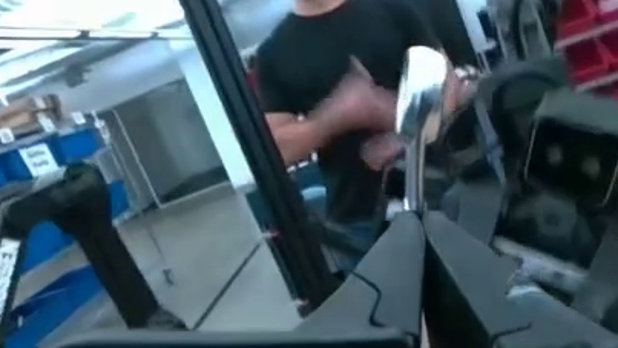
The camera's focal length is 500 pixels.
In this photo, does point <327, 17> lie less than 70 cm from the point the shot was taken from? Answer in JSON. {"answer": false}
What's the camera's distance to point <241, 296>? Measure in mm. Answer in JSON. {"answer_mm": 3550}
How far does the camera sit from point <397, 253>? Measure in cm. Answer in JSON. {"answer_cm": 8.1}
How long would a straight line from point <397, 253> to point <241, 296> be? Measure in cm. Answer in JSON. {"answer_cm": 359.6}
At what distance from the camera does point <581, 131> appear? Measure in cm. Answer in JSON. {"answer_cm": 22.3}
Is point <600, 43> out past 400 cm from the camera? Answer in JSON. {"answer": false}
